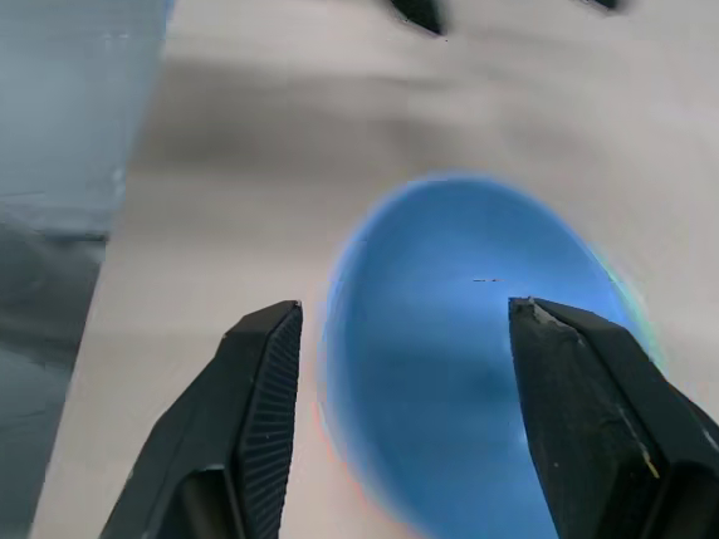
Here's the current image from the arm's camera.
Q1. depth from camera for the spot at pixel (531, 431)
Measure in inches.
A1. 3.6 inches

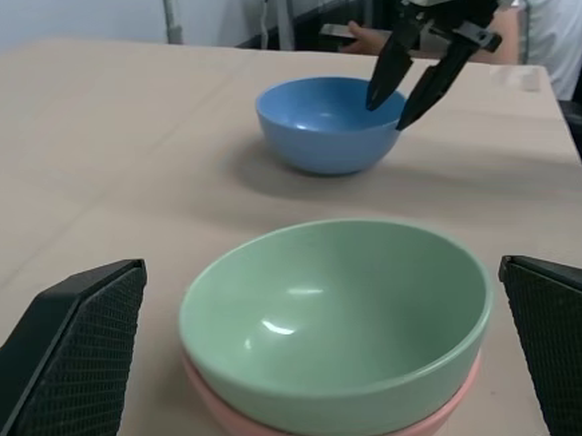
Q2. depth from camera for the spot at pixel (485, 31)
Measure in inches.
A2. 14.4 inches

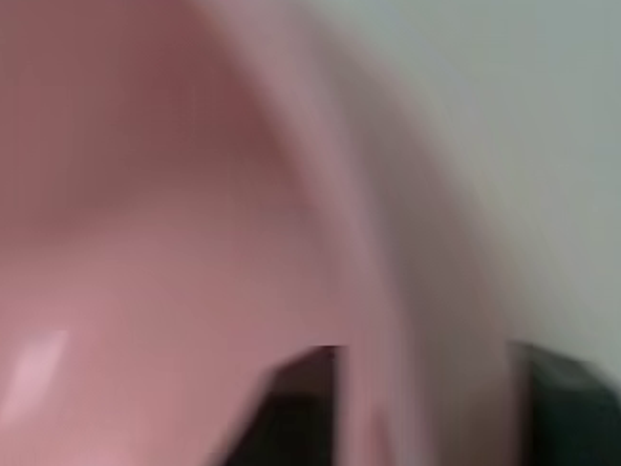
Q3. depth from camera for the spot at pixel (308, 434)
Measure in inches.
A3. 2.7 inches

